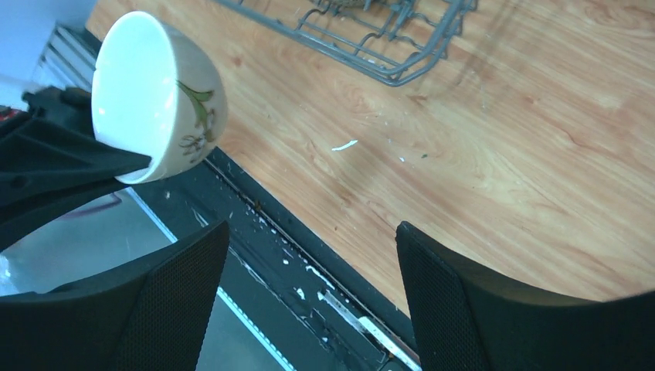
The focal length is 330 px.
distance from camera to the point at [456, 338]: 0.08 metres
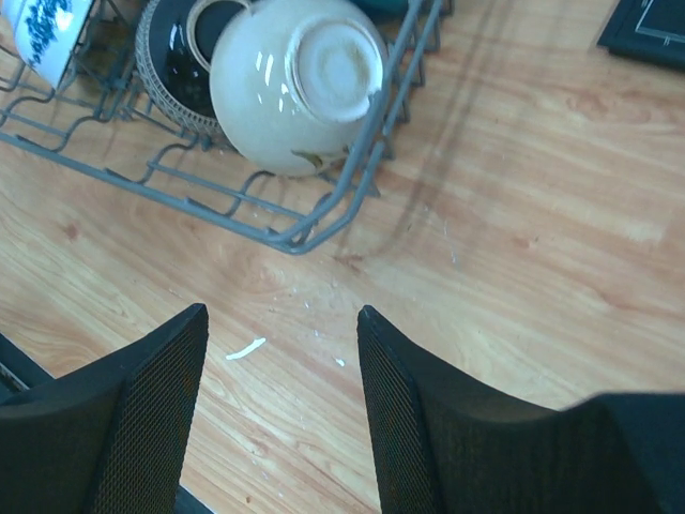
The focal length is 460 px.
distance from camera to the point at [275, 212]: 0.35 metres
